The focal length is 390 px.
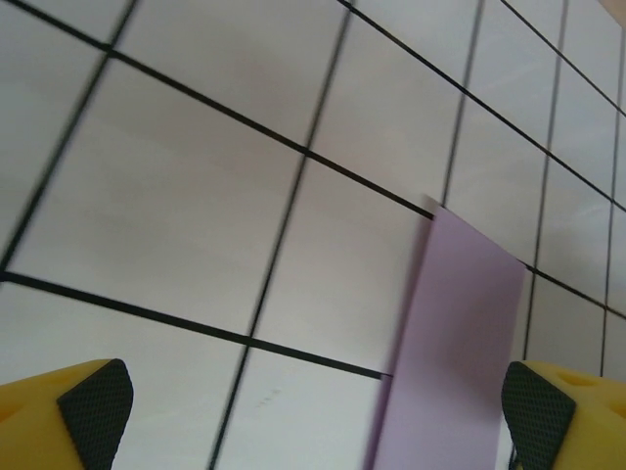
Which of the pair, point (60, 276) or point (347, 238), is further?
point (347, 238)

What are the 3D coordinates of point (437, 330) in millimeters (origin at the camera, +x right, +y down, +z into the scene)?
(76, 56, 233)

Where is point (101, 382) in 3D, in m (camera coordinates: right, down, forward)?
(-0.046, 0.032, 0.084)

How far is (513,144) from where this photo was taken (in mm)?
290

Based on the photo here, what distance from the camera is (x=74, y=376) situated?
81mm

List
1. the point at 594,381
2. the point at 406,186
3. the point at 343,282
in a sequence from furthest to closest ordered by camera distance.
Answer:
the point at 406,186, the point at 343,282, the point at 594,381

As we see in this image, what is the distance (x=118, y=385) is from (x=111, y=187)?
0.095 meters

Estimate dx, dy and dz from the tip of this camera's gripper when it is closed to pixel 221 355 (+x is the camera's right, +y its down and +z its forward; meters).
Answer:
(-0.041, 0.019, 0.078)

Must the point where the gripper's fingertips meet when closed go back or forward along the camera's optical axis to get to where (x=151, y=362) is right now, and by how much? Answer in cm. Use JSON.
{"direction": "forward", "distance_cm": 6.5}

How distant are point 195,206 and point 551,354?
0.273m

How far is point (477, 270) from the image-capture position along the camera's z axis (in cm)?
25.6

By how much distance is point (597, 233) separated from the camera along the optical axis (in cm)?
33.2

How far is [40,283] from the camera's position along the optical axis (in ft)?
0.471

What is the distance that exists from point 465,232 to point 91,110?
0.723 ft

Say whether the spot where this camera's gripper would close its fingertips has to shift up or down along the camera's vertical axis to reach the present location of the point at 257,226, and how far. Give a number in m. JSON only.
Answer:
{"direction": "up", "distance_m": 0.039}

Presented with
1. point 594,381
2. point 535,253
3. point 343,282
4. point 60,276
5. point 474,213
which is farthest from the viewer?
point 535,253

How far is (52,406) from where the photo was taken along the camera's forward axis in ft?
0.228

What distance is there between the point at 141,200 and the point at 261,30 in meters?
0.109

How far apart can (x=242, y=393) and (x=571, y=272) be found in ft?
0.910

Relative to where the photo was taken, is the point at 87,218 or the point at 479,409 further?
the point at 479,409

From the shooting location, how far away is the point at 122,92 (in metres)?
0.165

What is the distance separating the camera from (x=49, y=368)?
14.2 cm

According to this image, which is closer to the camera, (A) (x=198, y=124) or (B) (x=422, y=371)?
(A) (x=198, y=124)

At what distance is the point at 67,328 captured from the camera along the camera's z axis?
0.479ft

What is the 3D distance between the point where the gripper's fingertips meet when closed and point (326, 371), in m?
0.107

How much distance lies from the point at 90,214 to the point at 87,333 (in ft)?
0.153

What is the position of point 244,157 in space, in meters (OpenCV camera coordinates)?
(-0.033, -0.039, 0.187)
